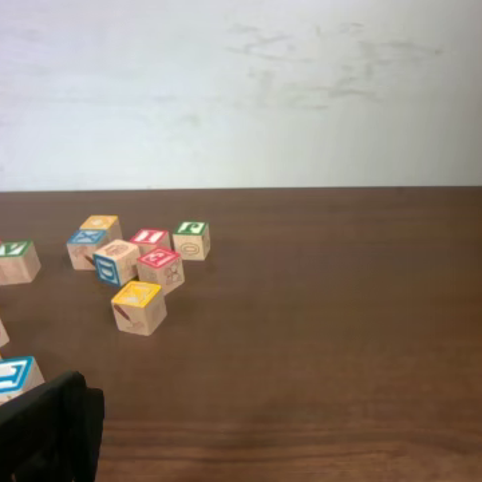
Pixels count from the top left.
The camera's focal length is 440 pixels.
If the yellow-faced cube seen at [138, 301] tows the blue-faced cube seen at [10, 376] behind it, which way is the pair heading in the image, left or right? right
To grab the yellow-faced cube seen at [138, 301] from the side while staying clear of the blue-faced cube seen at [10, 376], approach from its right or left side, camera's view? right
